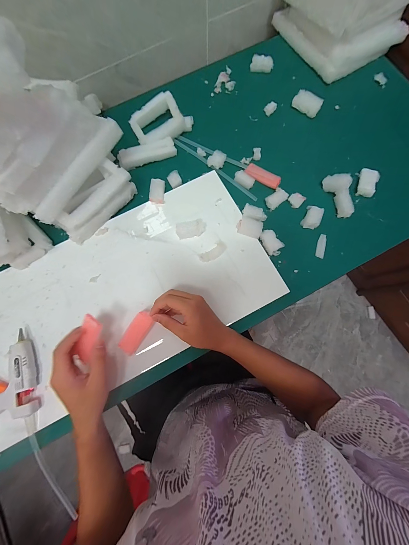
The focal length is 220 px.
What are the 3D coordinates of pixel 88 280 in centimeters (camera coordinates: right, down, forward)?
(-22.1, 1.5, 41.4)

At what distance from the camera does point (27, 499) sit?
862 millimetres

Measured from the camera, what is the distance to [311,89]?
50.4 centimetres

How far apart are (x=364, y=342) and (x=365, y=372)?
0.138 meters

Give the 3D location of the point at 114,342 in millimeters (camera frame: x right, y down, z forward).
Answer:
(-162, 125, 391)

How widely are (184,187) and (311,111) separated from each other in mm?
334

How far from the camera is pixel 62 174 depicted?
0.353 m

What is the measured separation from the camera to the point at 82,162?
1.201ft

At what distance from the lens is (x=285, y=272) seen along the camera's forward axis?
0.425 meters

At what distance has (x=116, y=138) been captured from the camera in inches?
15.05

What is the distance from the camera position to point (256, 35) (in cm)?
56.3

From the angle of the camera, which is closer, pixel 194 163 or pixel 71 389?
pixel 71 389

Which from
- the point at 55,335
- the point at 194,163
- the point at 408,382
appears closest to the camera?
the point at 55,335

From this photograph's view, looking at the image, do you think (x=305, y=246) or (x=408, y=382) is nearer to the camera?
(x=305, y=246)

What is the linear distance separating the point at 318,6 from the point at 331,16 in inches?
1.69

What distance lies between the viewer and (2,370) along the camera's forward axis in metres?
0.384

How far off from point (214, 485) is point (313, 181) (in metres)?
0.526

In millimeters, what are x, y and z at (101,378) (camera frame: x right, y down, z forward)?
(-152, 156, 319)

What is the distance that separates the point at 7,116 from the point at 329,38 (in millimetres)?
621

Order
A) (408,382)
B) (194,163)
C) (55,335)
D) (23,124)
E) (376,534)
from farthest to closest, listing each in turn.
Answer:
(408,382) > (194,163) > (55,335) > (23,124) > (376,534)

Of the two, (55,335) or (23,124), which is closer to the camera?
(23,124)

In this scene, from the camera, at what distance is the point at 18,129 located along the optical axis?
27.6 centimetres

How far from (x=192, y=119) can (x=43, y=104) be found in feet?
1.000
